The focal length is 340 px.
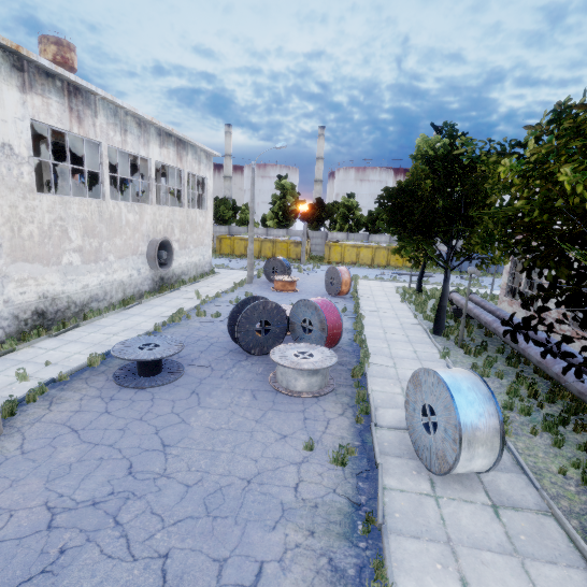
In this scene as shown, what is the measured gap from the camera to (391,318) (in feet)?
61.5

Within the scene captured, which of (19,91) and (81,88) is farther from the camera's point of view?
(81,88)

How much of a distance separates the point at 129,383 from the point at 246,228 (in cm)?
4258

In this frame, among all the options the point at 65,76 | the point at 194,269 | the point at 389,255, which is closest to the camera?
the point at 65,76

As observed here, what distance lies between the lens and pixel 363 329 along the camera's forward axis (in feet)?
52.2

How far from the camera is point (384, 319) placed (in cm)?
1845

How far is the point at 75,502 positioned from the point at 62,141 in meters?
17.8

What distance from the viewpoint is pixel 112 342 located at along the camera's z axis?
13120 millimetres

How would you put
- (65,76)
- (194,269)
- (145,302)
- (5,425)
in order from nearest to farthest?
1. (5,425)
2. (65,76)
3. (145,302)
4. (194,269)

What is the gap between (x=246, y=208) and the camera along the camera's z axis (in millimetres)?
61941

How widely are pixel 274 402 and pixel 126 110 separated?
54.0ft

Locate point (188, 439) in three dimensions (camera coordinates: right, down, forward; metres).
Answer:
(-2.35, 3.26, 7.69)

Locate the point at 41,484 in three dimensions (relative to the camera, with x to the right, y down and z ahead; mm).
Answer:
(-4562, 3449, 6194)

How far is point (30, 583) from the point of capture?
4.55m

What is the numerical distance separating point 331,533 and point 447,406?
3011 mm

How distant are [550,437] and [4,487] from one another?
11.8 m

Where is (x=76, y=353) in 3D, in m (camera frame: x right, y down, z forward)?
(-7.56, 2.08, 11.95)

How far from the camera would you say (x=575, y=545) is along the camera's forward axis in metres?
5.59

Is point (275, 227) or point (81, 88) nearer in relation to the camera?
point (81, 88)

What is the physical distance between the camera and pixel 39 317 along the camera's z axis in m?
13.4

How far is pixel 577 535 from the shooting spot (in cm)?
562

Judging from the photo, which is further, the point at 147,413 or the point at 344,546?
the point at 147,413

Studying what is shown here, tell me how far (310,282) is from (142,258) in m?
13.5
